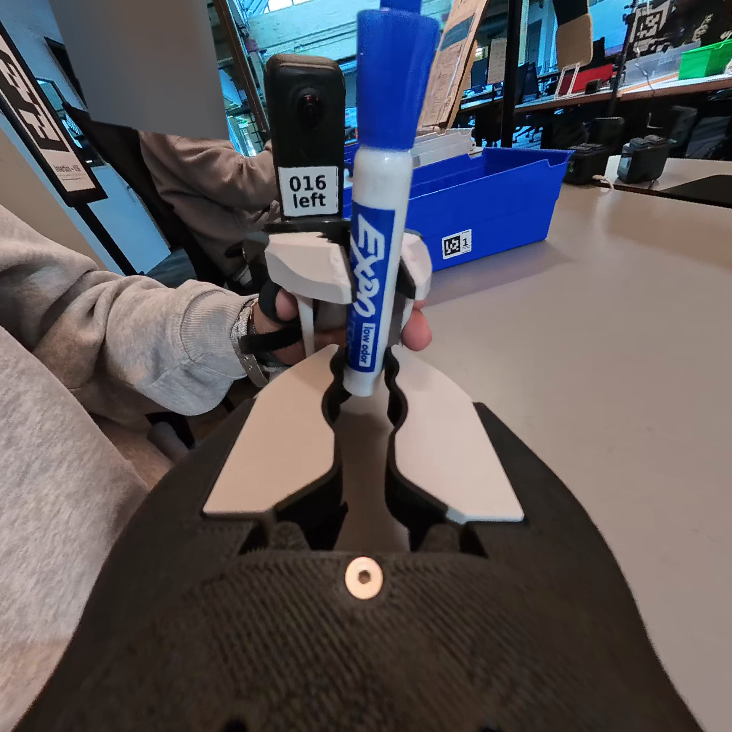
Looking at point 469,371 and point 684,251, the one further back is point 684,251.
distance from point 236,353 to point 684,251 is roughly 48 centimeters
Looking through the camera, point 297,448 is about 8 centimeters away.
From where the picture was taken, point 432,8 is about 479 centimeters away.
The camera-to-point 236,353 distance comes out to 27 centimeters.
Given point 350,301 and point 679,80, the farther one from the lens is point 679,80.
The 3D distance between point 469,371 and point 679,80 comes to 240 centimeters.
